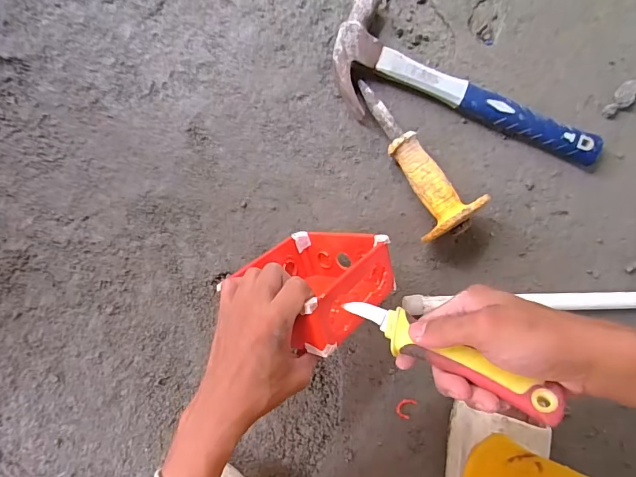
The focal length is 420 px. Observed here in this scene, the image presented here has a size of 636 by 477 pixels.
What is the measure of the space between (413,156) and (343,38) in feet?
0.483

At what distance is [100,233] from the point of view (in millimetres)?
477

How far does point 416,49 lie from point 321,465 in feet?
1.665

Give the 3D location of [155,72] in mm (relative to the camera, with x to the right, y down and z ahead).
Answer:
(-177, -179, 486)

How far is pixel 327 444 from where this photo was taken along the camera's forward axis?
0.485 meters

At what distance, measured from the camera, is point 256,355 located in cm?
31.7

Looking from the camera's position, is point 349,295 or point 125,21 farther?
point 125,21

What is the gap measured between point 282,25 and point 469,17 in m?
0.223

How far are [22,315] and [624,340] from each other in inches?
21.52

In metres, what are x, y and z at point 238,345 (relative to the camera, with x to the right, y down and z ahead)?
(-0.062, 0.085, 0.326)

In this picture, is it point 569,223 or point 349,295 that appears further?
point 569,223

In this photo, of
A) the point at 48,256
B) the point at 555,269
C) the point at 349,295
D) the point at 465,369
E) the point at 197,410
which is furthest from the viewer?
the point at 555,269

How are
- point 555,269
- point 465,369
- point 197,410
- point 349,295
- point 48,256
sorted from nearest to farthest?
point 465,369 → point 197,410 → point 349,295 → point 48,256 → point 555,269

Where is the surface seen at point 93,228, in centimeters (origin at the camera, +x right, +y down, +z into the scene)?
(-24.7, -0.8, 47.6)

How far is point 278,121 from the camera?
49.7 cm

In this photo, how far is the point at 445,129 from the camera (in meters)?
0.516

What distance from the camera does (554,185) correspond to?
52.5 cm

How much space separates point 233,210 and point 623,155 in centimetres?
49.3

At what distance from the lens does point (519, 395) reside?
25.2cm

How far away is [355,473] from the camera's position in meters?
0.479

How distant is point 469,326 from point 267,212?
0.296m

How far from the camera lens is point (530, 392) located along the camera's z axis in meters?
0.250

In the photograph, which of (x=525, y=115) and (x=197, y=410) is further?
(x=525, y=115)
